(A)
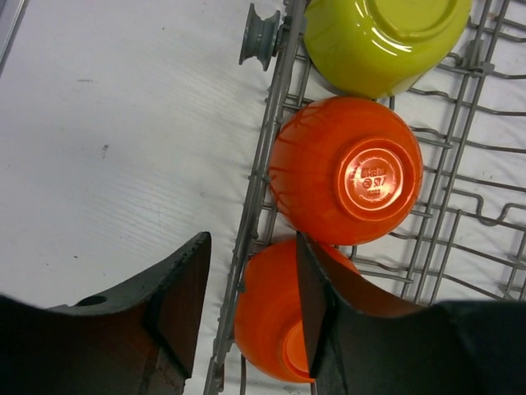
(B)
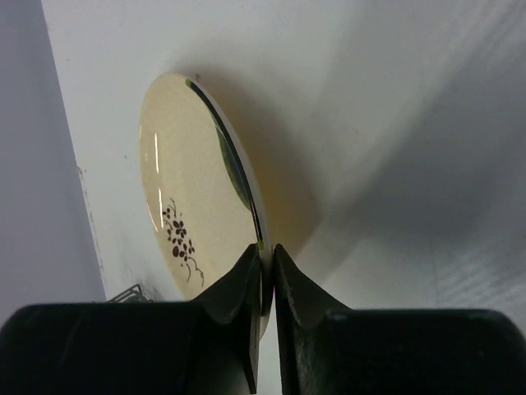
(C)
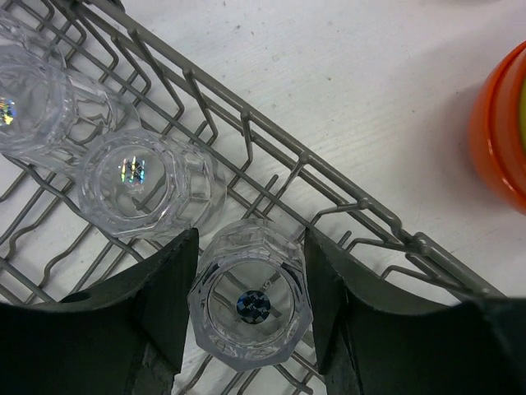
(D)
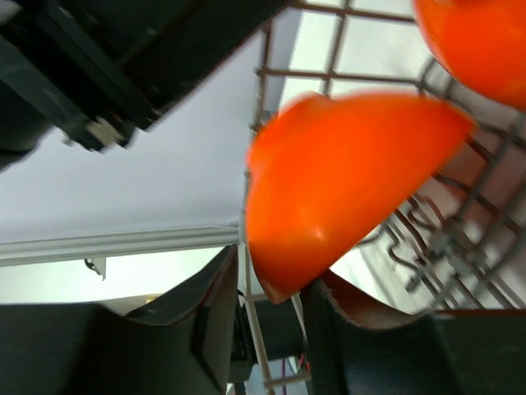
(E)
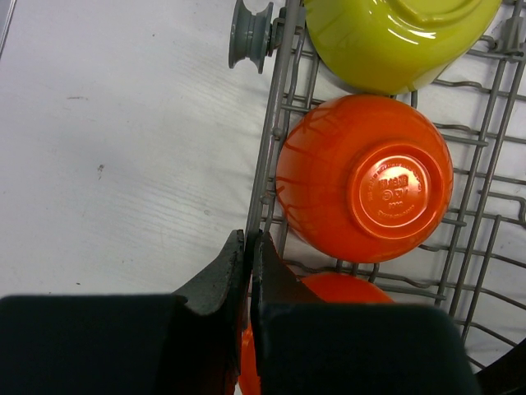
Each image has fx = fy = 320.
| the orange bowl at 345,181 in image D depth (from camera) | 9.5 cm |
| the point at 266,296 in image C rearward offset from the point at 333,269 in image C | 3.8 cm |
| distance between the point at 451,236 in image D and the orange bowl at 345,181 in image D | 8.9 cm |
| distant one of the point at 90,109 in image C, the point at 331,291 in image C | the point at 90,109 in image C |
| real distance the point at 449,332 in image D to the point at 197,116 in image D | 45.8 cm |
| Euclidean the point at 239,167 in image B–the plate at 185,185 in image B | 8.1 cm |
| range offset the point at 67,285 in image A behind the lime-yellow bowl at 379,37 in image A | 6.1 cm |
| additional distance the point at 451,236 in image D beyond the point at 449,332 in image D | 12.1 cm |
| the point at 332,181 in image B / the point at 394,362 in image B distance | 10.1 cm |
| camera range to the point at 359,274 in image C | 9.2 cm |
